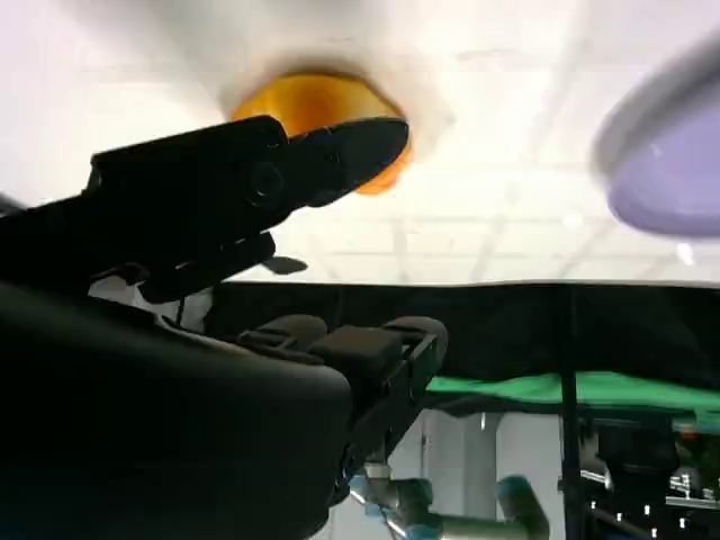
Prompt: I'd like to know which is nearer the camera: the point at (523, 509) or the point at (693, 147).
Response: the point at (693, 147)

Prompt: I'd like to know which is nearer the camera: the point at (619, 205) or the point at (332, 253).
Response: the point at (619, 205)

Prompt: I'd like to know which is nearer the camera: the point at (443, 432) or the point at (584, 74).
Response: the point at (584, 74)

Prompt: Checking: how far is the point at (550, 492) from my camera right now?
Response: 62.3 inches

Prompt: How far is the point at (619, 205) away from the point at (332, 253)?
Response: 10.8 inches

